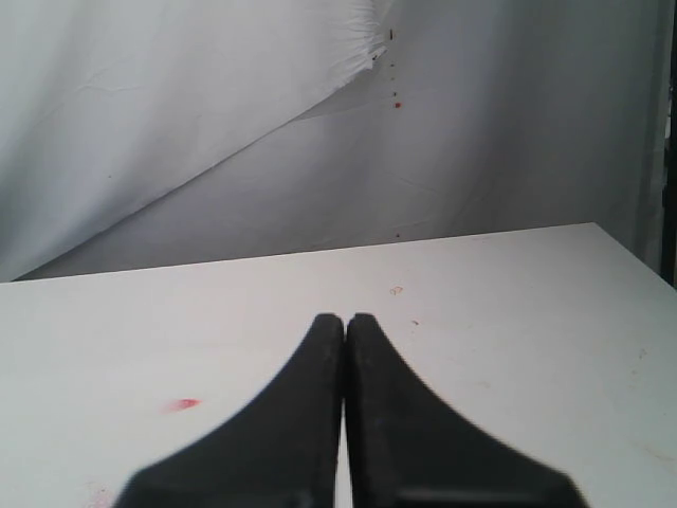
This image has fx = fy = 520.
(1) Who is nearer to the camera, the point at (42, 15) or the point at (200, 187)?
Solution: the point at (42, 15)
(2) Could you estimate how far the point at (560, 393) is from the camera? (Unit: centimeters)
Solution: 42.3 cm
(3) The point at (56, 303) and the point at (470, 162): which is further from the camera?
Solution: the point at (470, 162)
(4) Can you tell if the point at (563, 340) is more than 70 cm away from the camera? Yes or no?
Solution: no
